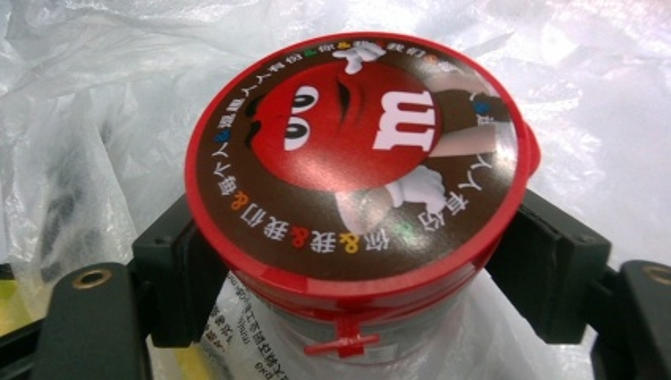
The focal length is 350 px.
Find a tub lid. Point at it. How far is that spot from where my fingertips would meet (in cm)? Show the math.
Where the fingertips would meet: at (362, 209), depth ≈ 11.2 cm
Tub lid: at (353, 154), depth ≈ 5.8 cm
Forward = object depth - fingertip depth = 5.8 - 11.2 = -5.4 cm
Right of the fingertips ≈ -0.6 cm
Down from the fingertips ≈ -1.2 cm
Total distance = sqrt(forward^2 + right^2 + down^2) = sqrt((-5.4)^2 + (-0.6)^2 + (-1.2)^2) = 5.6 cm
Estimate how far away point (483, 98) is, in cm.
6.4
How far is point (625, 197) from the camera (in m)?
0.132
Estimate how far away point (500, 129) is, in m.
0.060
